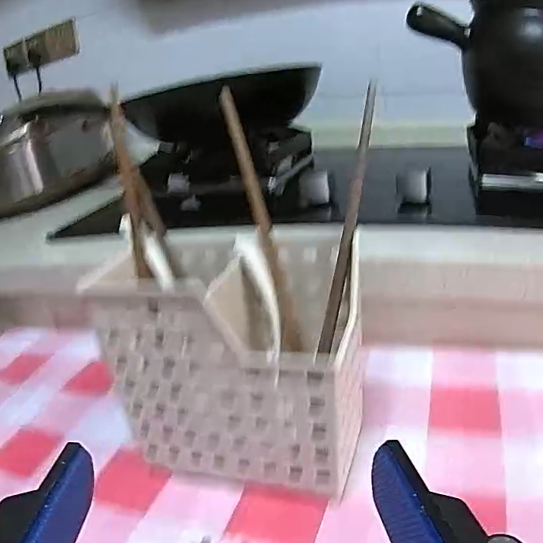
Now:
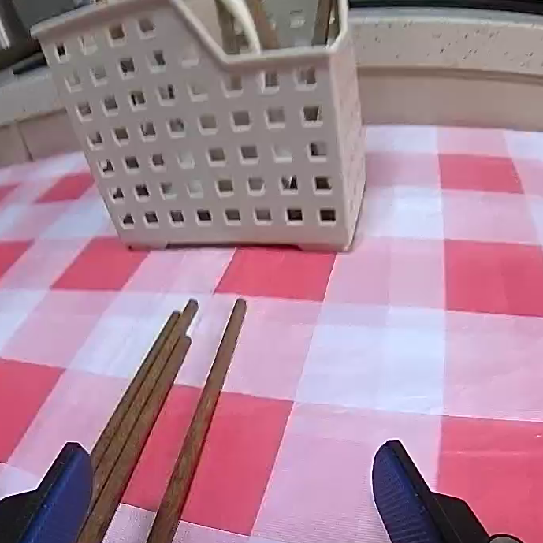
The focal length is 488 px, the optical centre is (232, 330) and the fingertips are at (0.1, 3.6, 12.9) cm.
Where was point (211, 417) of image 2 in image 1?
out of view
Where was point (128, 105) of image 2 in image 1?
[159, 369]
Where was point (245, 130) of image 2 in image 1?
[259, 407]
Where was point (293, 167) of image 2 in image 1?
[297, 438]
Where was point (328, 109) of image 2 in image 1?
[330, 402]
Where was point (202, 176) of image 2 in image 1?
[220, 432]
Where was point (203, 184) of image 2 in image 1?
[221, 438]
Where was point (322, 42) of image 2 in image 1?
[330, 346]
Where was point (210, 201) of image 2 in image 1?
[225, 451]
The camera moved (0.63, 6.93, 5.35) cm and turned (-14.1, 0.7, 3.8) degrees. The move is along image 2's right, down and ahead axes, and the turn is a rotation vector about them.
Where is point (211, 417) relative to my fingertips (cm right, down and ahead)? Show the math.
Match in image 1: out of view, so can't triangulate
Estimated depth ≈ 18.8 cm
Right of the camera = (x - centre x) * depth / focal length = (211 - 232) * 18.8 / 488 = -0.8 cm
Down from the camera = (y - centre y) * depth / focal length = (417 - 330) * 18.8 / 488 = 3.4 cm
From the fingertips = (right, down, depth) - fingertips = (-0.8, 3.4, 18.8) - (0.1, 3.6, 12.9) = (-0.9, -0.2, 5.9) cm
Would closing now pinch that exact spot? no
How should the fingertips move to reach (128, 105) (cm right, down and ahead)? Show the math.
Match in image 1: (159, 369)
Lens distortion: too large to triangulate
Estimated depth ≈ 22.1 cm
Right of the camera ≈ -5.2 cm
Down from the camera ≈ -11.3 cm
From the fingertips = (right, down, depth) - fingertips = (-5.2, -11.3, 22.1) - (0.1, 3.6, 12.9) = (-5.3, -14.9, 9.2) cm
Would closing now pinch that exact spot? no
